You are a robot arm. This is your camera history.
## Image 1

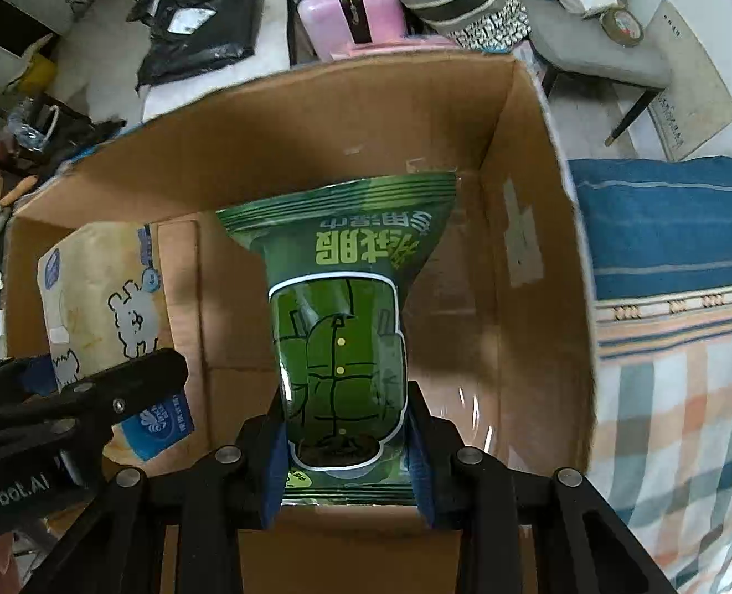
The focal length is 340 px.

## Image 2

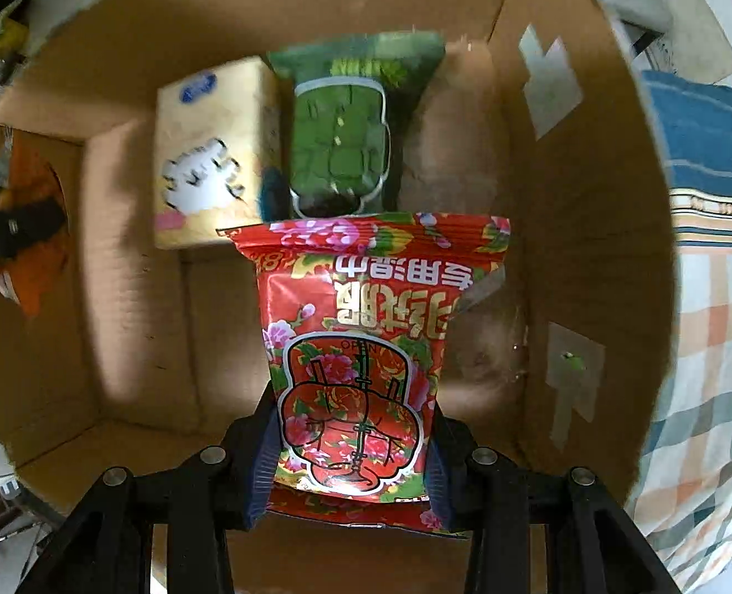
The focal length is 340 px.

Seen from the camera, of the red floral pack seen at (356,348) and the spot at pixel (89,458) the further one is the spot at pixel (89,458).
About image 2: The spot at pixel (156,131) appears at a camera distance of 14 cm.
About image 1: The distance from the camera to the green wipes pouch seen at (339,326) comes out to 10 cm.
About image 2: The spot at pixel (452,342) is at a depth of 18 cm.
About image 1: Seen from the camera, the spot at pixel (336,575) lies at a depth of 15 cm.
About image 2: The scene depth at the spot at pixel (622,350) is 9 cm.
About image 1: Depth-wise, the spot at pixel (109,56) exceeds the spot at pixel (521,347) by 106 cm.
